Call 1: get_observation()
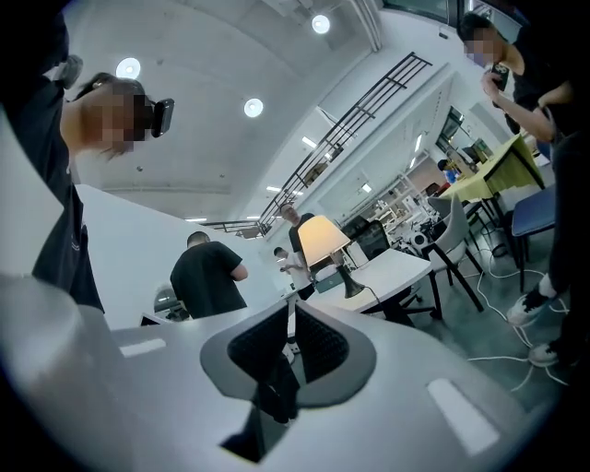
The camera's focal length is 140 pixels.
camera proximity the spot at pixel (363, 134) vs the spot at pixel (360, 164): spot at pixel (363, 134)
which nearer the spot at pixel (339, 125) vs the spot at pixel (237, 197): spot at pixel (339, 125)
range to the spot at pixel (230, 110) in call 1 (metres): 2.80
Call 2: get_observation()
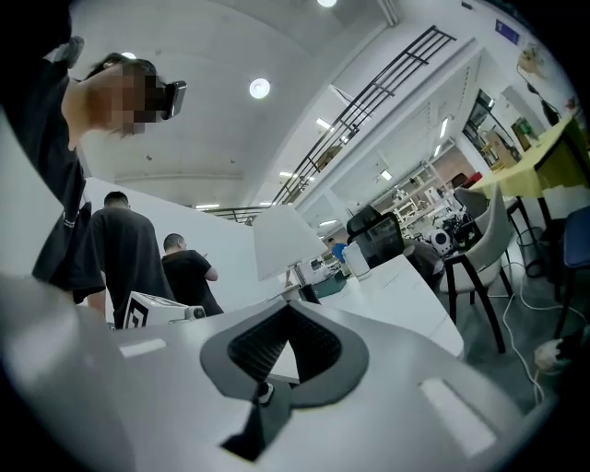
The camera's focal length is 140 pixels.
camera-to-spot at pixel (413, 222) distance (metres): 2.34
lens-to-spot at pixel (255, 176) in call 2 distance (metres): 5.41
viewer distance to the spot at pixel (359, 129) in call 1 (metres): 2.87
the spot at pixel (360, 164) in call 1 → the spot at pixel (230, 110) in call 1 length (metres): 3.74
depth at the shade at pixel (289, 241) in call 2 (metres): 0.32
